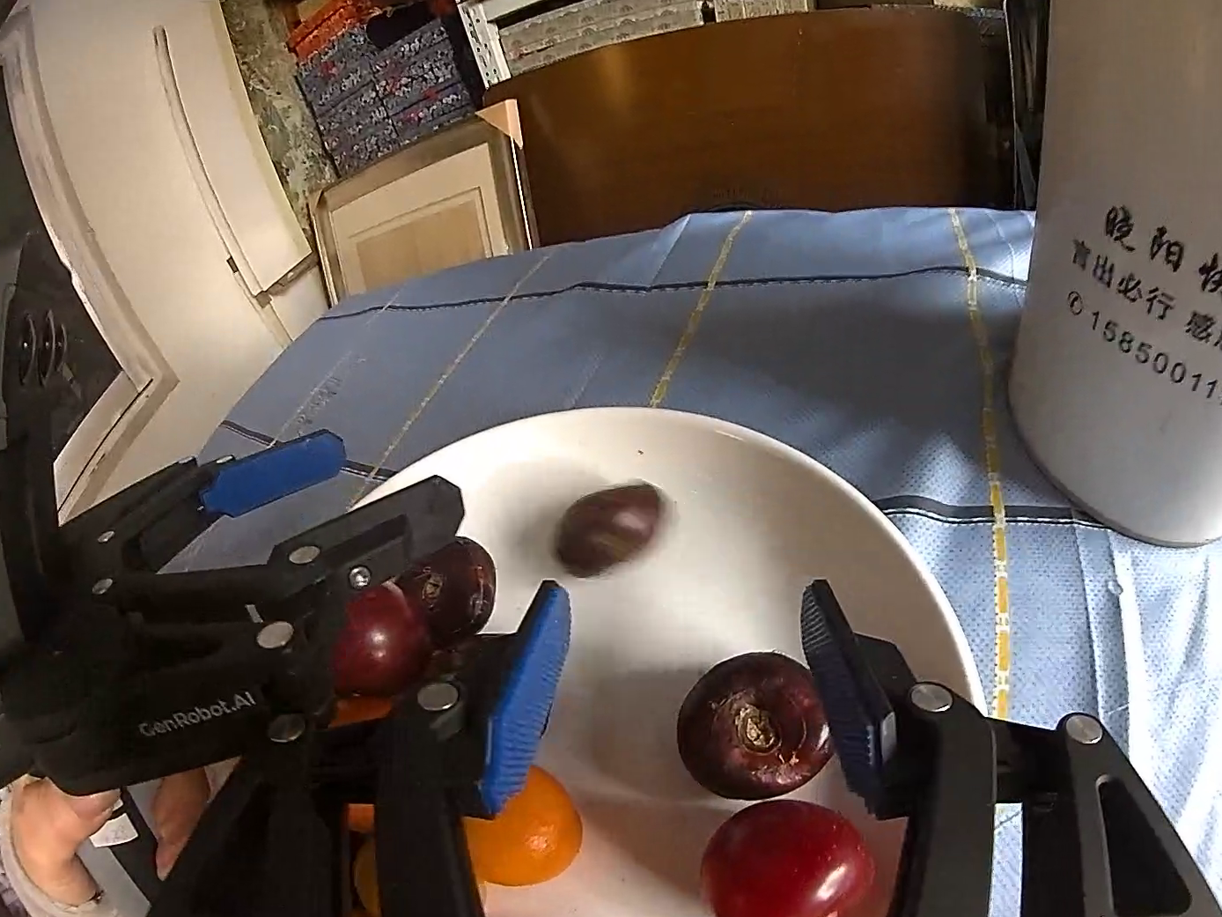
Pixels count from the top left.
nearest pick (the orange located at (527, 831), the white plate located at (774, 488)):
orange
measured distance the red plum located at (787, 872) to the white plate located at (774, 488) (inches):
4.6
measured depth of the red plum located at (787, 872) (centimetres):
8.4
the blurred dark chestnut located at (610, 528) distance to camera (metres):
0.177
